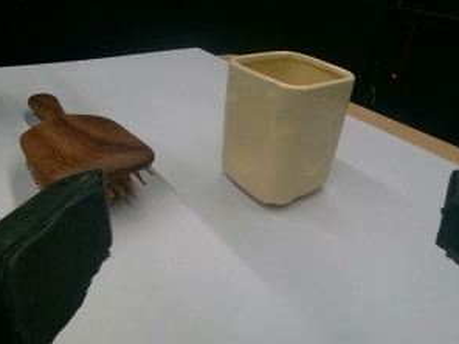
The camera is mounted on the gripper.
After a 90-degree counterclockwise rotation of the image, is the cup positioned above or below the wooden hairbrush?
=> above
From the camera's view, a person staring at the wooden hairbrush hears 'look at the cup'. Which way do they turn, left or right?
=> right
